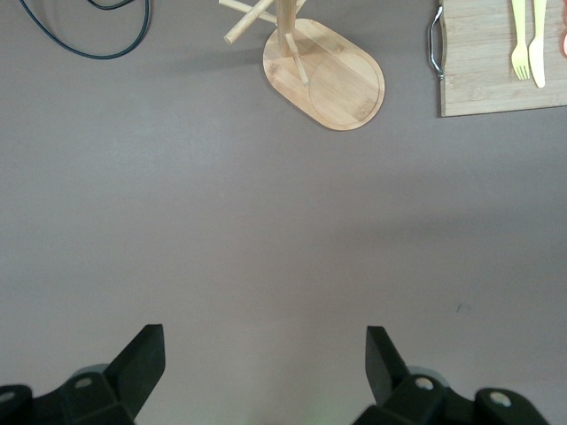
Prompt: Distance from the spot at [256, 277] to the spot at [196, 238]? Report lengths in inches. Digits only.
Response: 5.3

Prompt: Distance from the spot at [392, 386] to the spot at [542, 72]? Report lengths in inches. Digits only.
Response: 26.3

Prompt: Distance from the spot at [415, 304] to the spot at [321, 92]? Report lengths in inches. Digits only.
Response: 16.9

Prompt: Checking: how far is the spot at [196, 238] from my camera right now? Report lengths in inches. Digits only.
Response: 25.1

